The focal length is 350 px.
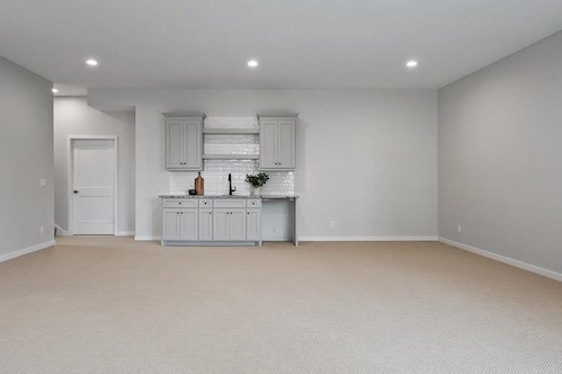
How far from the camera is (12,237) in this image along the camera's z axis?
15.8ft

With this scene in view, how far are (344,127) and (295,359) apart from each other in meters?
5.30

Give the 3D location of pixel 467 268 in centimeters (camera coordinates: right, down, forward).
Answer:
(239, 105, 476)

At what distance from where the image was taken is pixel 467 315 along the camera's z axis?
9.95 feet

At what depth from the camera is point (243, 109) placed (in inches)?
261

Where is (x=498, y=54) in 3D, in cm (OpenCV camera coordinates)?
(300, -184, 513)

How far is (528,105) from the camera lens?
4.84 meters

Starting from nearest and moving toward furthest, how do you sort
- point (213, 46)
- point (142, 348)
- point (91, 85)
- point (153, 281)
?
point (142, 348) → point (153, 281) → point (213, 46) → point (91, 85)

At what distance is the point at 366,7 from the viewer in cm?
363

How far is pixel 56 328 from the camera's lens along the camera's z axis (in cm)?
246

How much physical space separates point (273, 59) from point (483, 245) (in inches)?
169

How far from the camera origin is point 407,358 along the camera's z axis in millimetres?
2247

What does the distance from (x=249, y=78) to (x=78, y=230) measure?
16.3 ft

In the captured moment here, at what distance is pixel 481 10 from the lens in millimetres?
3809

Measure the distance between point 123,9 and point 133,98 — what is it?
3.23m

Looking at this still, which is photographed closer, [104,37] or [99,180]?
[104,37]

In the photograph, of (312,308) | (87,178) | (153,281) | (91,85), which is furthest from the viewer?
(87,178)

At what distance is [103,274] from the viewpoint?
4012 millimetres

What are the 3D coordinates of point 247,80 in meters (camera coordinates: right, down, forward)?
(-0.61, -1.88, 6.07)

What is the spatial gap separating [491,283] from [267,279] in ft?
8.12

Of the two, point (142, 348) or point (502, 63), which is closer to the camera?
point (142, 348)

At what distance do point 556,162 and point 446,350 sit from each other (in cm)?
327

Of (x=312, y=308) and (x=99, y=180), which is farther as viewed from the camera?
(x=99, y=180)
